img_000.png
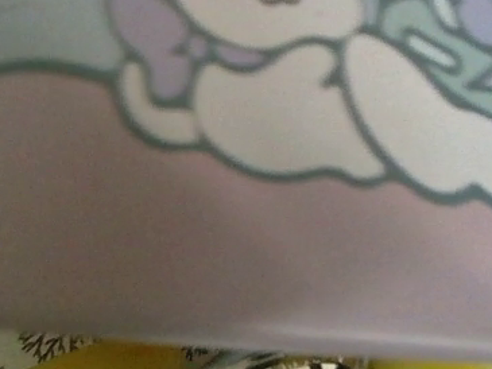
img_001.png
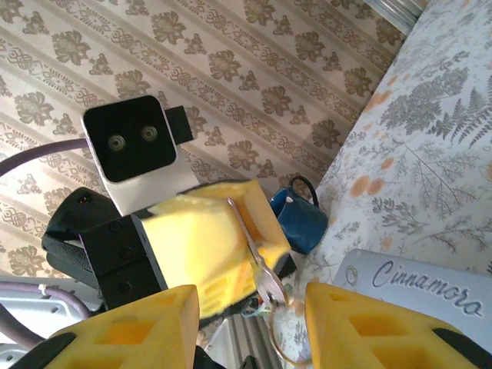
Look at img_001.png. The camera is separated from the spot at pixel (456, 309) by 160 millimeters.
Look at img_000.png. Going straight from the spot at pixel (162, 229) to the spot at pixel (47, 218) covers 6 millimeters.
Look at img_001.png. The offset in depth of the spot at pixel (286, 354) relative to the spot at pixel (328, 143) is -289 millimeters.
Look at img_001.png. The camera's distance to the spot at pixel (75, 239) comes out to 214 millimeters.
